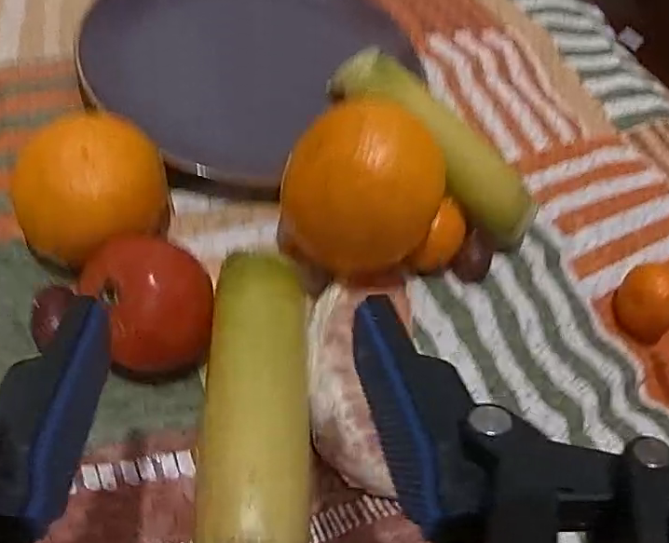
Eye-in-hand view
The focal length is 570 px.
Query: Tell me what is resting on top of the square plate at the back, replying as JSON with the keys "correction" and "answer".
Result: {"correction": "The plate is round, not square.", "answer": "No food is resting in the middle of the plate; it looks empty."}
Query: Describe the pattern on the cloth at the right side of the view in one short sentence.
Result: The cloth has patches of stripes in orange, green and white.
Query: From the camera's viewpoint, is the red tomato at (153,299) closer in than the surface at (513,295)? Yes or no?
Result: yes
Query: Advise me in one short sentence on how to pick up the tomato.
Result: Grip it gently around its sides so that its skin isn't bruised or split.
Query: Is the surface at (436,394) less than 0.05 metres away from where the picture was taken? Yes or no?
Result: no
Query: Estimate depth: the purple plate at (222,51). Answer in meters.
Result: 0.303 metres
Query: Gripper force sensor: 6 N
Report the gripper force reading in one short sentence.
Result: The gripper force sensor reads 6 N.
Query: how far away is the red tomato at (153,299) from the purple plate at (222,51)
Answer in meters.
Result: 0.182 metres
